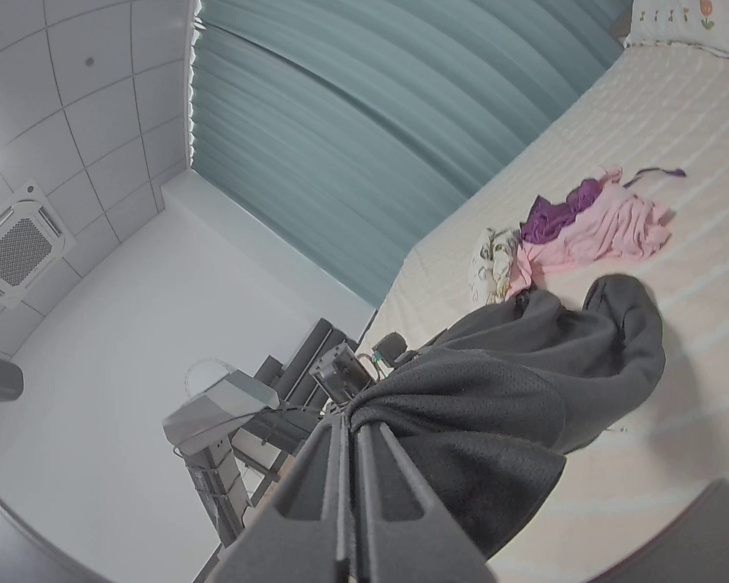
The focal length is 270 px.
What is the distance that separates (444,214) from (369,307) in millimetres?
1501

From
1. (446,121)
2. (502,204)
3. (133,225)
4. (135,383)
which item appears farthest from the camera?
(133,225)

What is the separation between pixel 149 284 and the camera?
7.704 ft

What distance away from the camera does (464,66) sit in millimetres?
1093

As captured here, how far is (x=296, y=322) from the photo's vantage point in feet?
9.247

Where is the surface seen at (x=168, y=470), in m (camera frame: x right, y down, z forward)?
(-1.833, 1.745, 1.863)

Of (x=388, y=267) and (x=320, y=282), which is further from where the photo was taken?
(x=320, y=282)

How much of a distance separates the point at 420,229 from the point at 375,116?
887 millimetres

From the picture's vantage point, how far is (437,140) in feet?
4.816

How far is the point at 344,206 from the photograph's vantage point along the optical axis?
2179 millimetres

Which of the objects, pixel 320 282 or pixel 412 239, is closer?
pixel 412 239

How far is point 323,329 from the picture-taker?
273.4 centimetres

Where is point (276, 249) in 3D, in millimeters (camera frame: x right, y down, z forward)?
(-952, -453, 2788)

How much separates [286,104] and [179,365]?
8.369 ft

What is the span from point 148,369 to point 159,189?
200.0cm

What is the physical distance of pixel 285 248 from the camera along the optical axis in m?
2.835

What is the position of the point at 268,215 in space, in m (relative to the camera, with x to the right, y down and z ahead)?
(-1.037, -0.823, 2.702)

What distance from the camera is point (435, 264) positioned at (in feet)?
3.802

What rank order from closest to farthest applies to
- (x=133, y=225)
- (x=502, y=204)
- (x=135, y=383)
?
(x=502, y=204) < (x=135, y=383) < (x=133, y=225)

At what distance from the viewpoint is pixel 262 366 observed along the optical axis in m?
2.313

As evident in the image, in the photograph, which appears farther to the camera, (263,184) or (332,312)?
(332,312)

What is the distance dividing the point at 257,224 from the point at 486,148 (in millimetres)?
2387

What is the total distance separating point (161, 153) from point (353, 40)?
2.246 m
